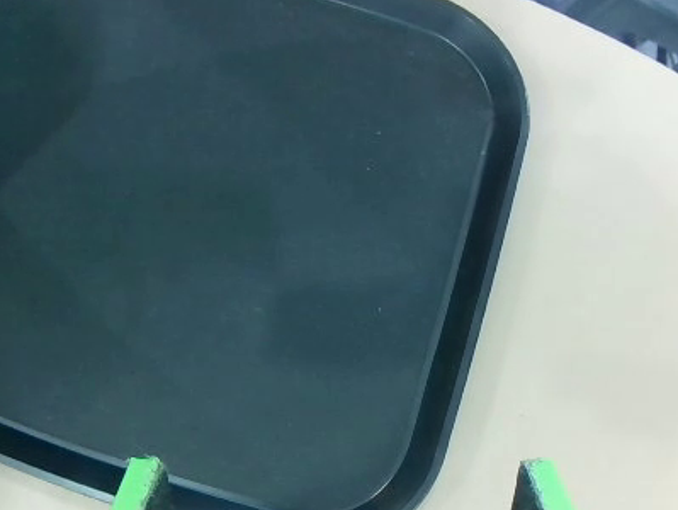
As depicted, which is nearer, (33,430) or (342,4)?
(33,430)

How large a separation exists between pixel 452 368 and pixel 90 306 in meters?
0.164

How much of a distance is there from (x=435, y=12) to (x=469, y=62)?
3.0 cm

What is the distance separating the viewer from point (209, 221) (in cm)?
27.0

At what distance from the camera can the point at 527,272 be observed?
28.6 centimetres

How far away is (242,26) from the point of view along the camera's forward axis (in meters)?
0.281

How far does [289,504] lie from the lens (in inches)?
10.24

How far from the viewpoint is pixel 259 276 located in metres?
0.269

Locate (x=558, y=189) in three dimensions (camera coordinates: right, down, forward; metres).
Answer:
(0.108, -0.034, 0.292)

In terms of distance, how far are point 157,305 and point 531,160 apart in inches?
7.48

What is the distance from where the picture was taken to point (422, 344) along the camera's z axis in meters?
0.274

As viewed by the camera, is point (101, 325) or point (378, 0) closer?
point (101, 325)

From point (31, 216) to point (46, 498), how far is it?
13.2 centimetres

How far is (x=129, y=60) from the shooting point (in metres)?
0.274

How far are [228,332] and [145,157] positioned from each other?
3.49 inches

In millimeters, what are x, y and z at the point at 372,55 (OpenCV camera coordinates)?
(16, -96, 285)

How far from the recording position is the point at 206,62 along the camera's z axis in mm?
277

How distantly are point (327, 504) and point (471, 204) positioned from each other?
0.153 metres

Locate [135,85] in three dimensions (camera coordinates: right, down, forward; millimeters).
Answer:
(-96, -81, 273)

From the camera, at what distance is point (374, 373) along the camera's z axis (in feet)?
0.886
